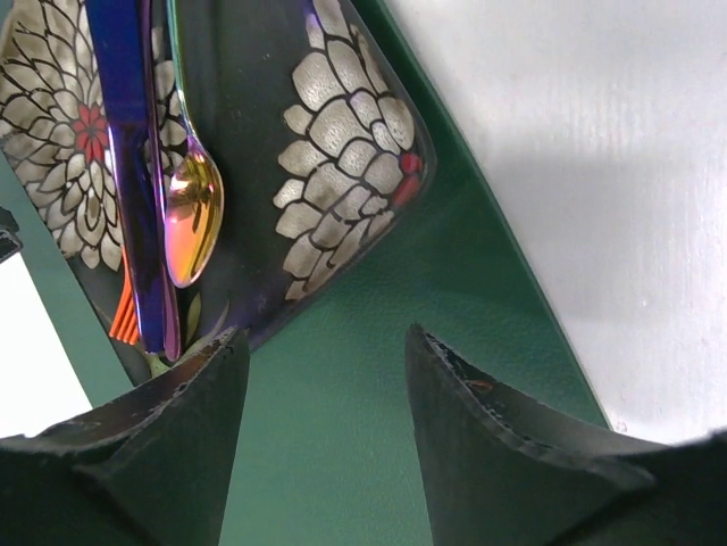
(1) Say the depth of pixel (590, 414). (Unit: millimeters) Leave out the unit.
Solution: 151
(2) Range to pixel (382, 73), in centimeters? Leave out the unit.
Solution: 14.0
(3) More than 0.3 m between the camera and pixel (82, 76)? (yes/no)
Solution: No.
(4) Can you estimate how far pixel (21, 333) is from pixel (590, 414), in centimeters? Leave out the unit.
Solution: 39.2
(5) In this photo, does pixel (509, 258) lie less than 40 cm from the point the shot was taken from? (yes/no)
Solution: Yes.
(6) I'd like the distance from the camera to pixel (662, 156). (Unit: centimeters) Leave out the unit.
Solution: 12.8
